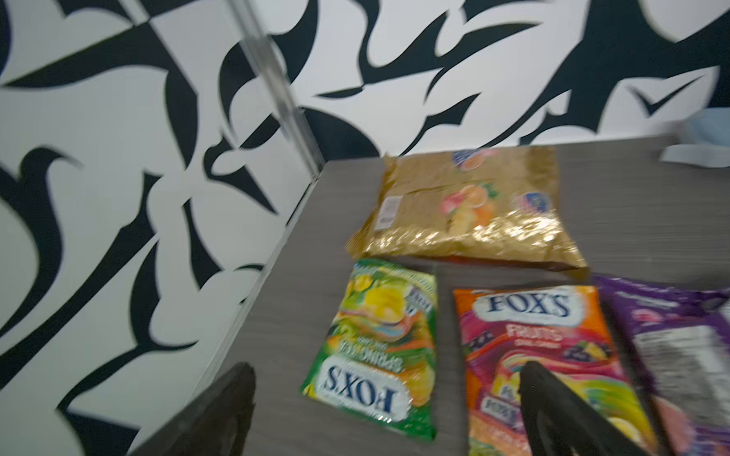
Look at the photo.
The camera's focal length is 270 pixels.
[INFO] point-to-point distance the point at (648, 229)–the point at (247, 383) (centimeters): 42.0
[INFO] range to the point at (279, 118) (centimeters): 54.4
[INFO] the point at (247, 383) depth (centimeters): 9.6
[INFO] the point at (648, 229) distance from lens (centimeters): 29.6
